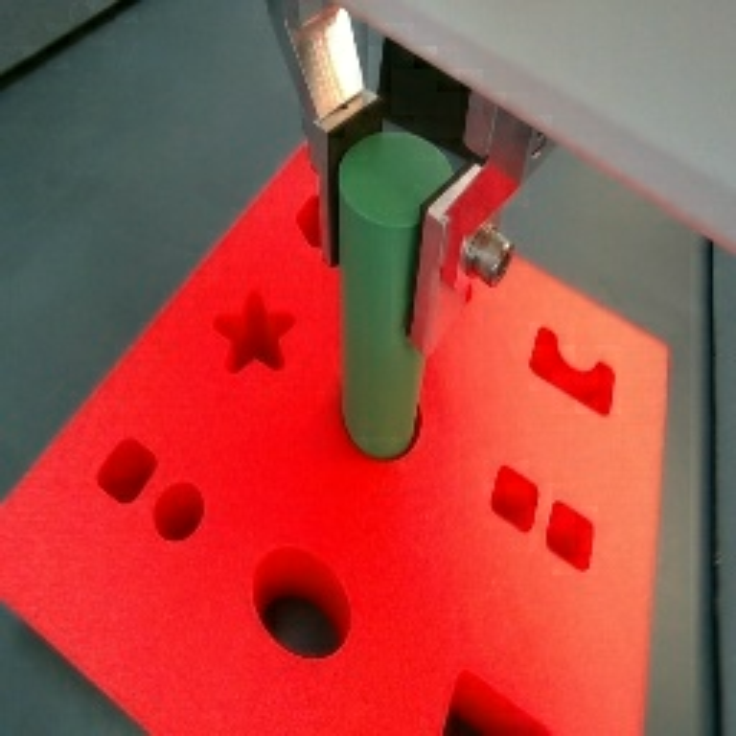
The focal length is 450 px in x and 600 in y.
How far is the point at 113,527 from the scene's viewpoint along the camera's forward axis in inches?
6.33

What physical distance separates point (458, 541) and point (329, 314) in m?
0.098

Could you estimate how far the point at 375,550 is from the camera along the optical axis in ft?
0.554

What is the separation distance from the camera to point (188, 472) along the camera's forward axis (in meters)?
0.173

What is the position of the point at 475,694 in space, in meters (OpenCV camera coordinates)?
(0.042, 0.087, 0.160)

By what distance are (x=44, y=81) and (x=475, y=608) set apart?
41.7 centimetres

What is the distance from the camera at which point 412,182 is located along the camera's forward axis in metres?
0.124

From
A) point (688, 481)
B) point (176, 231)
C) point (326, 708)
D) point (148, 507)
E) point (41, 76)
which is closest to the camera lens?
point (326, 708)

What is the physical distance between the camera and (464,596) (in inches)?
6.50

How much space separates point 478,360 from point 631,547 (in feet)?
0.281

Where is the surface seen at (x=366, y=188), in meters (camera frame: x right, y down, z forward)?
(0.002, -0.037, 0.122)

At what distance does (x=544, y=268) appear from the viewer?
1.061 ft

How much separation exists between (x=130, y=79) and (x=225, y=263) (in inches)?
9.13

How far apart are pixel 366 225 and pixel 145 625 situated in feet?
0.397

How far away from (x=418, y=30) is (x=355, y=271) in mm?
56

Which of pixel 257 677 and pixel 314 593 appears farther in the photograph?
pixel 314 593

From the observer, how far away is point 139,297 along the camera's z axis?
0.269 metres

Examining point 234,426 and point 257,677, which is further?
point 234,426

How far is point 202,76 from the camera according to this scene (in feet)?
1.246

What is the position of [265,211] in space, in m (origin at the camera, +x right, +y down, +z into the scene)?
(-0.051, -0.065, 0.244)

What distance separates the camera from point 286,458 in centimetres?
18.1

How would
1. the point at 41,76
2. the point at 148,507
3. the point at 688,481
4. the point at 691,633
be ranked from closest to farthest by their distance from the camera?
1. the point at 148,507
2. the point at 691,633
3. the point at 688,481
4. the point at 41,76

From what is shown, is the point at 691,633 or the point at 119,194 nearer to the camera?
the point at 691,633
